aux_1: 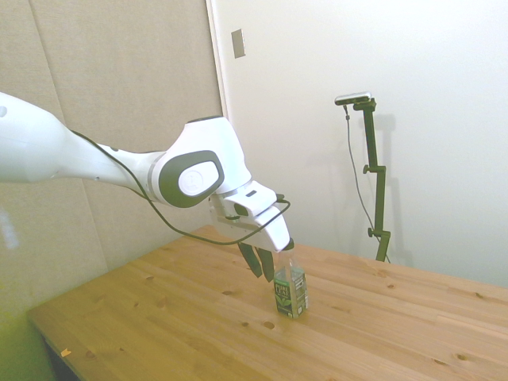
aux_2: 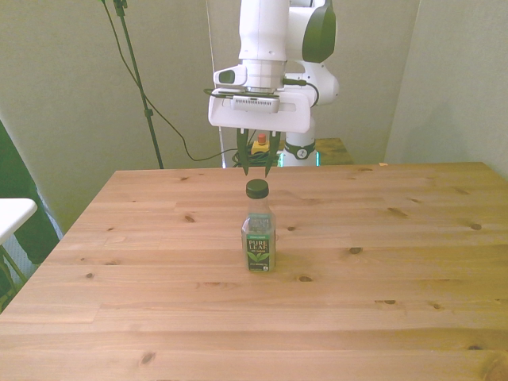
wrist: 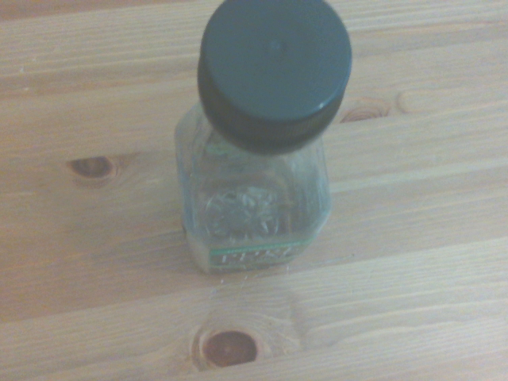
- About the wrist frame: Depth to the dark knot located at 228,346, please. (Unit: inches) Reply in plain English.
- Somewhere near 10.9 in.
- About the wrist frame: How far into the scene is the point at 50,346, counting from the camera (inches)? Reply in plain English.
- Maybe 10.6 in.
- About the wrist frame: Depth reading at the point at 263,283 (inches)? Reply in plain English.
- Depth: 11.3 in.
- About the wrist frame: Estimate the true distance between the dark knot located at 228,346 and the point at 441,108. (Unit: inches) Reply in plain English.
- It's about 8.3 in.
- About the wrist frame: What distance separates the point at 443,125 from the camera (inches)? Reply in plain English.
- The point at 443,125 sits about 12.9 in away.
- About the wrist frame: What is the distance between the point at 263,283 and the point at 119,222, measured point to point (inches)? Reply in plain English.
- Straight line: 3.7 in.
